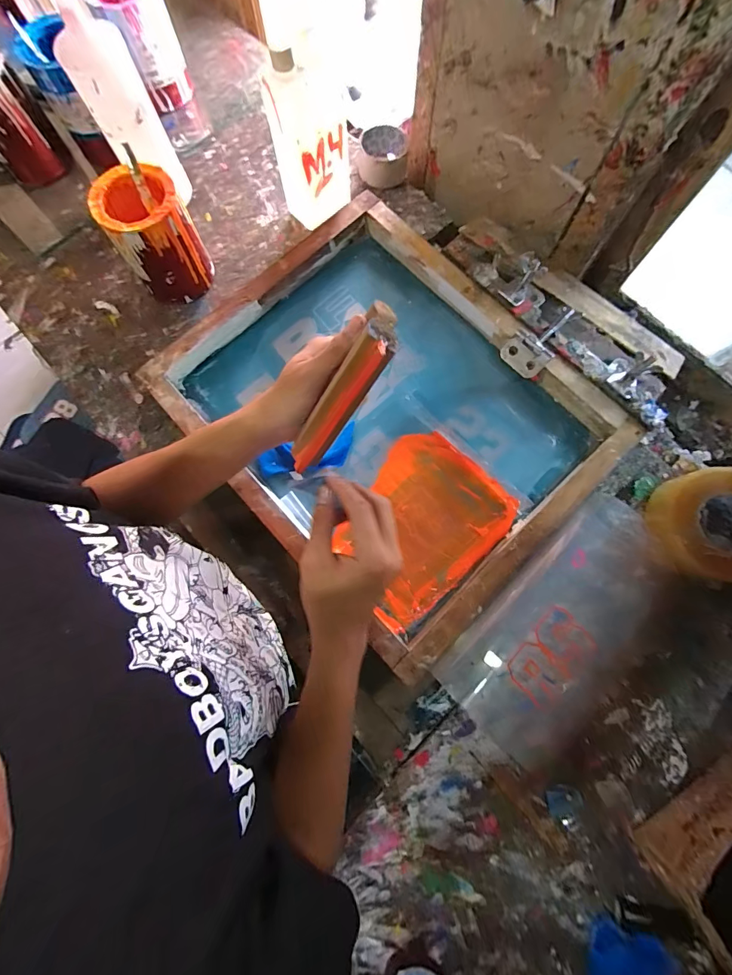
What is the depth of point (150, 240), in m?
0.529
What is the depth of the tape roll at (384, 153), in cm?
67.3
